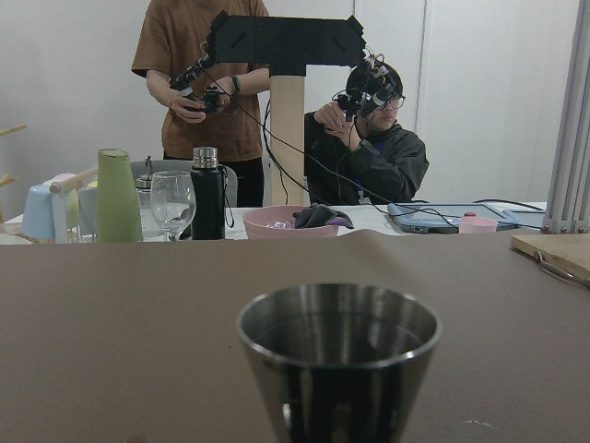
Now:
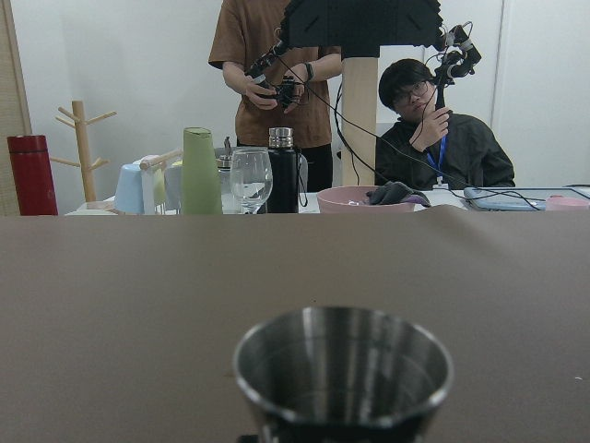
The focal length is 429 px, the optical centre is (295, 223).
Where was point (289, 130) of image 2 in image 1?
[213, 150]
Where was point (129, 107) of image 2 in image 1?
[46, 112]
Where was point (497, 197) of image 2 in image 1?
[417, 214]
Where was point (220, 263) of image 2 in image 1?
[133, 303]
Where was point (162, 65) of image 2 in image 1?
[83, 70]
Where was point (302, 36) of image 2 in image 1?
[229, 52]
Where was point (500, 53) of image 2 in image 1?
[421, 71]
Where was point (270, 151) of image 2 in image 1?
[194, 172]
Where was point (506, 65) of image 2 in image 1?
[427, 82]
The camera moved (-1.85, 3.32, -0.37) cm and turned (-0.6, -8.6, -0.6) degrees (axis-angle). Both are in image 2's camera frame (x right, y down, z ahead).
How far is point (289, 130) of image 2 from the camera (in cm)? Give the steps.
Same point in image 1: (213, 150)
Lens distortion: small
With the camera's turn undone = (213, 150) rotated by (0.6, 8.6, 0.6) degrees = (279, 146)
Shift in y = 146 - 130 = 16 px
Pixels from centre = 146 - 223 = -77 px
Depth = (focal length · move down - pixels from centre · move ahead) / shift = (429 · 3.32 - (-77) · (-0.37)) / 16 = (1424.28 - 28.49) / 16 = 1395.79 / 16 = 87.2 cm
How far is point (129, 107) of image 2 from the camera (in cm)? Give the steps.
Same point in image 1: (46, 112)
Lens distortion: small
With the camera's turn undone = (46, 112) rotated by (0.6, 8.6, 0.6) degrees = (126, 113)
Shift in y = 113 - 107 = 6 px, too small to triangulate
Depth by eye ≈ 246.0 cm
